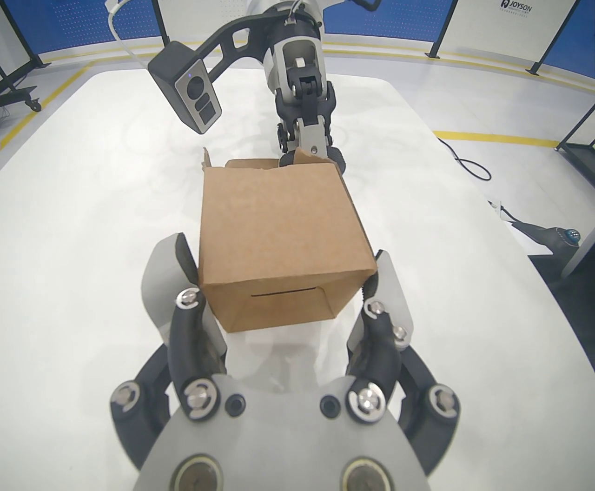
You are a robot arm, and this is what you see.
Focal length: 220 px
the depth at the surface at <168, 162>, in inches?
10.1 inches
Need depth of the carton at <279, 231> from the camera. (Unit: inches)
4.3 inches
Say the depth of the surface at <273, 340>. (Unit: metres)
0.156 metres
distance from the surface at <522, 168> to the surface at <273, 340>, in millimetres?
1989 millimetres
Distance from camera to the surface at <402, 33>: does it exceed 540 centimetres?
No
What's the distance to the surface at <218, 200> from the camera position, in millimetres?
119 millimetres
